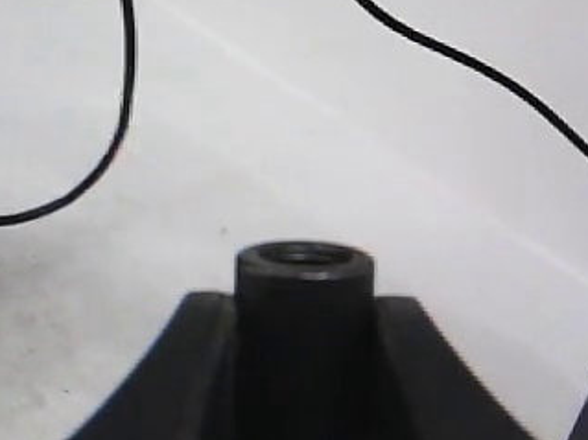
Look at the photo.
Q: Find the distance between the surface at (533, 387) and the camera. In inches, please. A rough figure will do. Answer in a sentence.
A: The depth of the surface at (533, 387) is 24 inches.
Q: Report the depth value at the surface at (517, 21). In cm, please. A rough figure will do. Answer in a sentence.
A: Looking through the camera, the surface at (517, 21) is about 74 centimetres away.
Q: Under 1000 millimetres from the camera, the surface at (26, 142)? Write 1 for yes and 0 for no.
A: 1
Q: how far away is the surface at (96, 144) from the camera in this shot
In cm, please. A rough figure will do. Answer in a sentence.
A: The surface at (96, 144) lies at roughly 64 centimetres from the camera.
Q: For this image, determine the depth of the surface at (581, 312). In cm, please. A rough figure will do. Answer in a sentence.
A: The depth of the surface at (581, 312) is 75 centimetres.
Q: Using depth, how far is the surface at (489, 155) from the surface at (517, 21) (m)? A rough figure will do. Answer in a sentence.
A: The actual distance between the surface at (489, 155) and the surface at (517, 21) is close to 0.12 metres.
